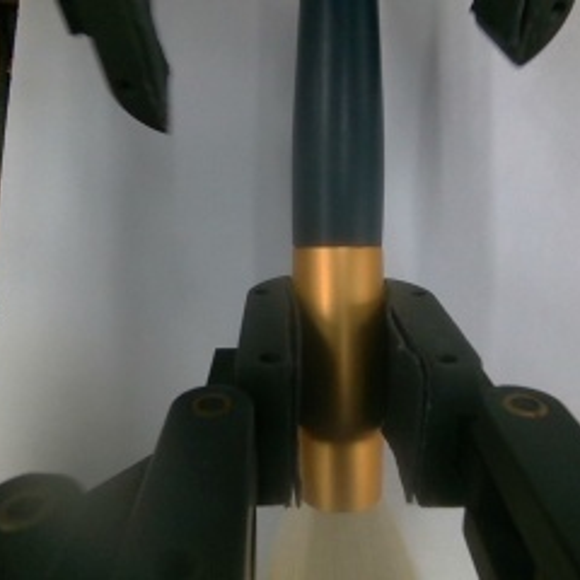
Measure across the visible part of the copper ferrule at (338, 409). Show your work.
True size: about 4.2 cm
Edges: (338, 247), (338, 511)
Size in the image = 511 - 247 = 264 px
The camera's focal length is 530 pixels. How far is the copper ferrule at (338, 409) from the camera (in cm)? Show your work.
Depth = focal length * true size / size in the image = 530 * 4.2 / 264 = 8.4 cm
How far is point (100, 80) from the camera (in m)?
0.158
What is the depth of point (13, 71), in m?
0.161
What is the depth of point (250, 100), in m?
0.154
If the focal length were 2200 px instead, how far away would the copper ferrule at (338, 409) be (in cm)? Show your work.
Depth = focal length * true size / size in the image = 2200 * 4.2 / 264 = 35.0 cm
